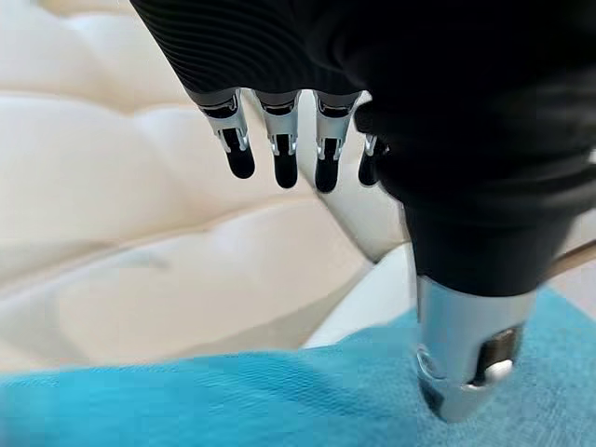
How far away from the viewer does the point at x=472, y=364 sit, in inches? 3.0 inches
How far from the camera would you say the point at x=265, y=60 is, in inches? 3.2 inches
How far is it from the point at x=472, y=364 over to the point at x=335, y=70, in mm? 80 millimeters
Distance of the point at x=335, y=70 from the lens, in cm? 6.5 centimeters
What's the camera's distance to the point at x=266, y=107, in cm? 15.1 centimeters
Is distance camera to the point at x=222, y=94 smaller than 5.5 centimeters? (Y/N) N
